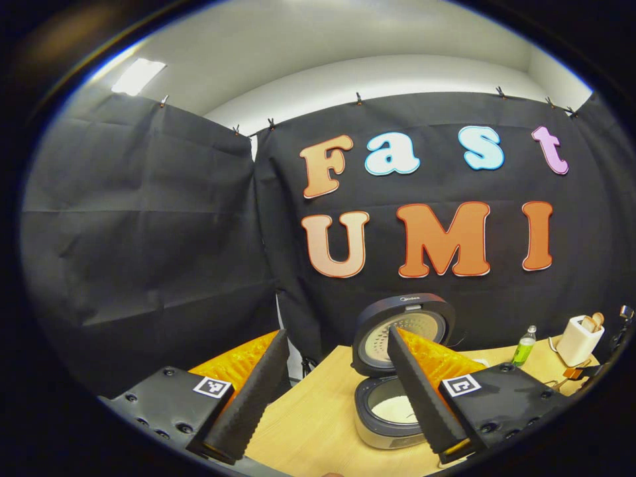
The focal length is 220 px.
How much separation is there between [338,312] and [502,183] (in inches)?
38.74

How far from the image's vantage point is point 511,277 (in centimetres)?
54.5

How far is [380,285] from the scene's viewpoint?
0.829m

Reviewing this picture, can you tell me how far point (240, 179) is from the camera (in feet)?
3.433

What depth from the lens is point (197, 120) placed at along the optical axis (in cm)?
78.0

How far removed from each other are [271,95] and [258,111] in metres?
0.191

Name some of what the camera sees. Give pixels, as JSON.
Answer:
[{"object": "wooden table", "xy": [315, 424]}]

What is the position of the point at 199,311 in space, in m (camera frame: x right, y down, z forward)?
(-0.461, 0.310, 0.676)

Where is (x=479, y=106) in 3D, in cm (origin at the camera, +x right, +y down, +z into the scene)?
(72.3, -70.6, 56.7)

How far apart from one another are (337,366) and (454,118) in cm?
129.2

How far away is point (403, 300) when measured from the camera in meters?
0.350

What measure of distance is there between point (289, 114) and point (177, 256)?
1.078 m

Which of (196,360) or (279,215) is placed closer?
(196,360)

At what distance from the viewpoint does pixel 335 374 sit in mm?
637

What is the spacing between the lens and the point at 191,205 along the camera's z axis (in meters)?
0.755

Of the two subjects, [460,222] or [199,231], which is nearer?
[460,222]

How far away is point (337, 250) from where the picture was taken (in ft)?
3.007
